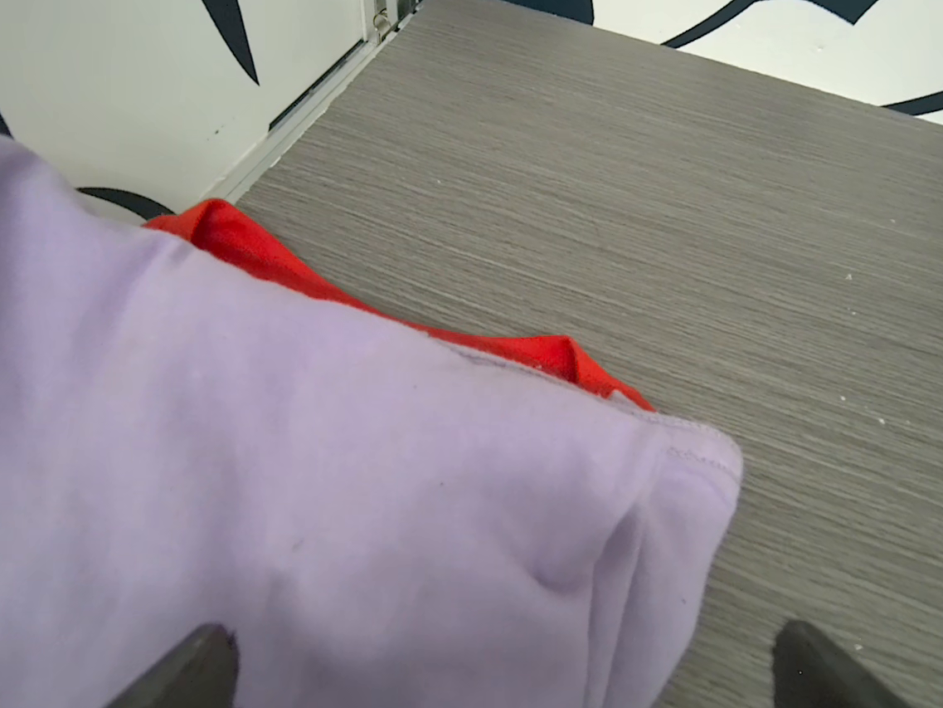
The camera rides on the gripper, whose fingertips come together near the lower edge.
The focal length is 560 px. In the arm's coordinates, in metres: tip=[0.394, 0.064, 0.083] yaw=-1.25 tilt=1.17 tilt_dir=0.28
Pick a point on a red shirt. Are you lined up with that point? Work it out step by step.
Red shirt: at (242, 242)
Where the gripper would land if it went straight down: (483, 684)
Gap right in the image ~ -0.096 m
Gap up in the image ~ 0.155 m
Image right, in the arm's axes = (cos(yaw), sin(yaw)) = (cos(-1.25), sin(-1.25)) = (0.315, -0.949)
Image up, in the arm's axes = (-sin(yaw), cos(yaw)) = (0.949, 0.315)
Move = gap right * image right + gap up * image up = -0.096 * (0.315, -0.949) + 0.155 * (0.949, 0.315) = (0.117, 0.140) m
New position = tip + move = (0.394, 0.064) + (0.117, 0.140) = (0.511, 0.204) m
Length of the move = sqrt(0.117**2 + 0.140**2) = 0.182 m
Lined up (within 0.02 m)? 0.182 >= 0.02, so no
